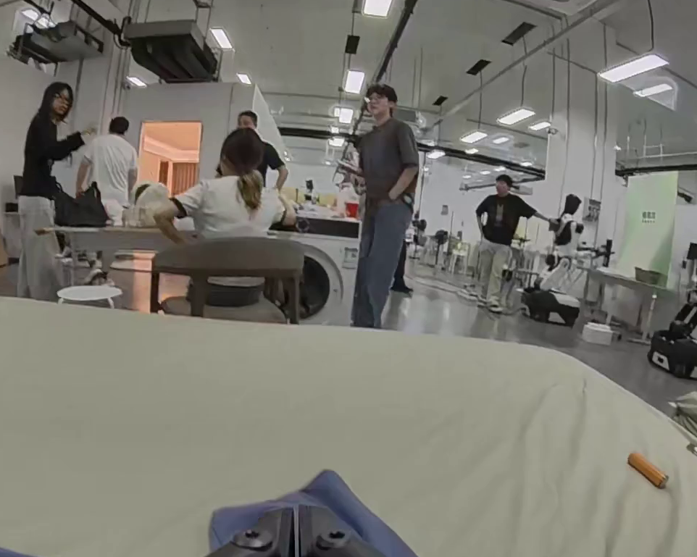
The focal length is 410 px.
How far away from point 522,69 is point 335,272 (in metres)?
7.743

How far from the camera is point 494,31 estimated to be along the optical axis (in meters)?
7.411

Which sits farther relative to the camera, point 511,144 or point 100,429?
point 511,144

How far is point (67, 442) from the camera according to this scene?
1.211ft

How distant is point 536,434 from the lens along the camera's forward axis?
21.64 inches

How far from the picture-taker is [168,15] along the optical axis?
691.7 cm

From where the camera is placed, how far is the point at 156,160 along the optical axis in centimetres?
699.0

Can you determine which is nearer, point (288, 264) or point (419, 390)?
point (419, 390)

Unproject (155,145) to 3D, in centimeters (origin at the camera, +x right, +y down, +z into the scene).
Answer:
(-349.7, -256.2, 688.1)

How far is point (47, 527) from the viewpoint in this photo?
24.1 cm

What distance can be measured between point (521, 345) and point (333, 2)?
8.392 metres

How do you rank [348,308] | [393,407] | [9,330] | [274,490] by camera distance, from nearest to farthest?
[274,490]
[393,407]
[9,330]
[348,308]

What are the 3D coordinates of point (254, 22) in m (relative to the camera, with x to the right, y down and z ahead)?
(-1.857, -5.621, 7.773)

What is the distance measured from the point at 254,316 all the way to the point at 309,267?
637 mm

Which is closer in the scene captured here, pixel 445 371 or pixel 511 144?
pixel 445 371

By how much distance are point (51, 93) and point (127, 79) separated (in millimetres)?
4963

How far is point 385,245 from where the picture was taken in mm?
2900

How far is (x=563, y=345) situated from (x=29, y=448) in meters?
4.134

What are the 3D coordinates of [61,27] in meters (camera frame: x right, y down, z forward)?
(-3.932, -3.830, 4.288)

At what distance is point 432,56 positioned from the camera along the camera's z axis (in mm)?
8570

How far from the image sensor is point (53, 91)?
86.01 inches

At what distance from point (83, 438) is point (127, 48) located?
25.052ft

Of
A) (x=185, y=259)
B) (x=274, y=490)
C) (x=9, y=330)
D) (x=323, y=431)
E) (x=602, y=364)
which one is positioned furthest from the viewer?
(x=602, y=364)
